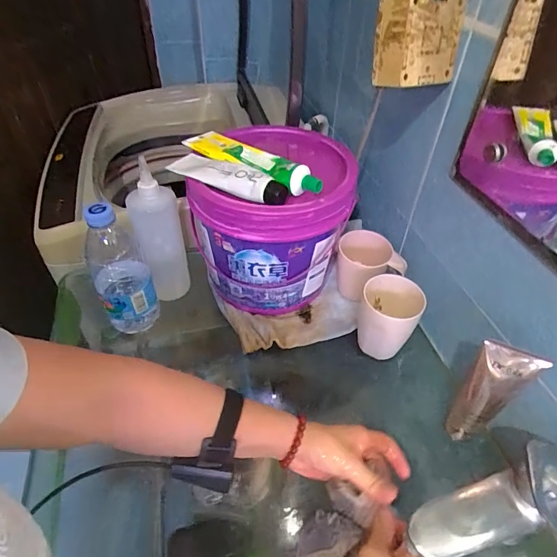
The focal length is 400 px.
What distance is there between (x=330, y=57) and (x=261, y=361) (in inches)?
33.44

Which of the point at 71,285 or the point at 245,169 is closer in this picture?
the point at 245,169

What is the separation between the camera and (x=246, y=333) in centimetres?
58.6

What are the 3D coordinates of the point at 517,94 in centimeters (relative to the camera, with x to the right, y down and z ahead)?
(70.0, -53.8, 116.6)

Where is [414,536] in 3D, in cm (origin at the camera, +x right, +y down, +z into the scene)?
(11.8, 22.3, 34.4)

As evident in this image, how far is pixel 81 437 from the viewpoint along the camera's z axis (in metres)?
0.36

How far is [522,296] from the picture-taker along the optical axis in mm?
413

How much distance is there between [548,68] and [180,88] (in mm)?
1010

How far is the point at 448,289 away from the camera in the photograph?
53.6 centimetres

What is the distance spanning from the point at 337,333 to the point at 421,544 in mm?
289

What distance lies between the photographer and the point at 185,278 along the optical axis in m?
0.60

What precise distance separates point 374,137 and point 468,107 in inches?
8.05

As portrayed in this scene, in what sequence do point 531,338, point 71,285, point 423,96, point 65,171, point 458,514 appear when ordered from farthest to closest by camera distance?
point 65,171 > point 71,285 > point 423,96 > point 531,338 > point 458,514

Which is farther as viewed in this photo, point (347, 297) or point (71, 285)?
point (71, 285)

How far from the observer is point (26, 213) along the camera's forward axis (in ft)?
3.12

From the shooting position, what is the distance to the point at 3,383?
11.01 inches

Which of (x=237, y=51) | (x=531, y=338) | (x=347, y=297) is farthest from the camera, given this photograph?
(x=237, y=51)

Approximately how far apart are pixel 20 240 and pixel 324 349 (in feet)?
2.64

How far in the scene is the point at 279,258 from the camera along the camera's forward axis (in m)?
0.52

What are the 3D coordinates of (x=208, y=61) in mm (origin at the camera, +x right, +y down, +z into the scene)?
(-264, -825, 1517)

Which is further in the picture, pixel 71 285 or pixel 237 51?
pixel 237 51

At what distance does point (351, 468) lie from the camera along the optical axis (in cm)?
41.0

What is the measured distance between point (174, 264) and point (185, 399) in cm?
23.7
